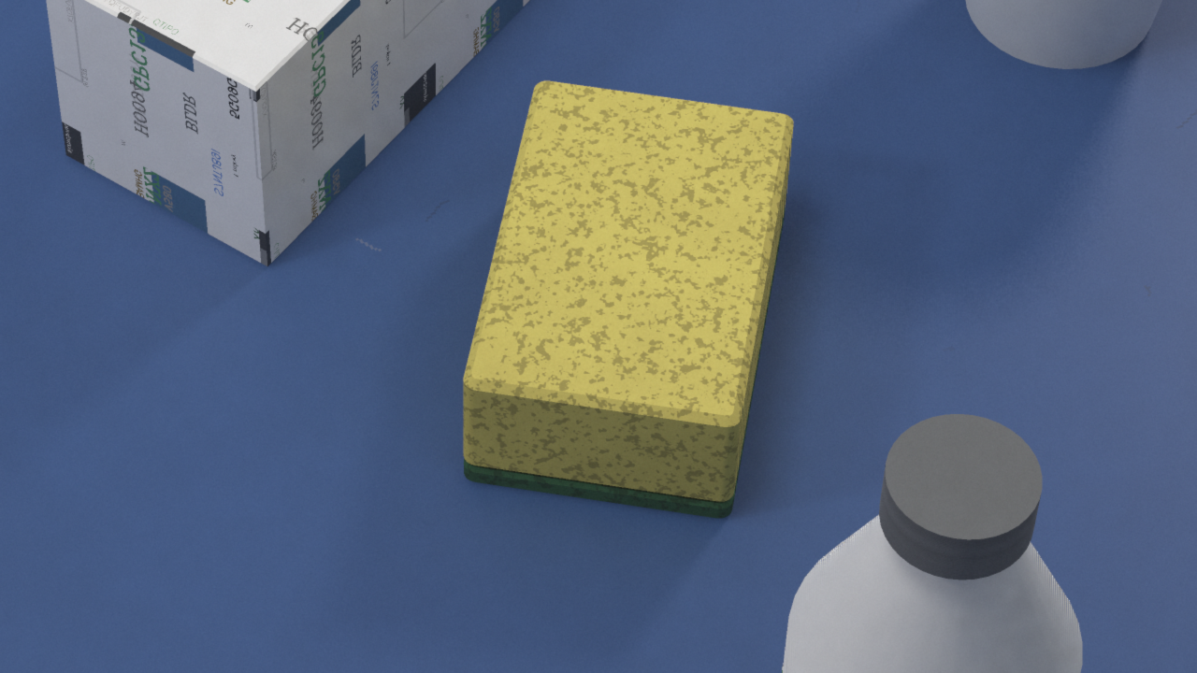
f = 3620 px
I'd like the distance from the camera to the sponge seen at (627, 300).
Approximately 90 cm.
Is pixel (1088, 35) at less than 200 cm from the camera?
Yes
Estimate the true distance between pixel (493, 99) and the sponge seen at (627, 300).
Just about 12 cm.
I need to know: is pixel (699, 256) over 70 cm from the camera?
Yes
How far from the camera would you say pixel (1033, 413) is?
Approximately 93 cm.
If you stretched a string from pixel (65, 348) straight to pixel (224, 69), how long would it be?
Around 9 cm, point to point.
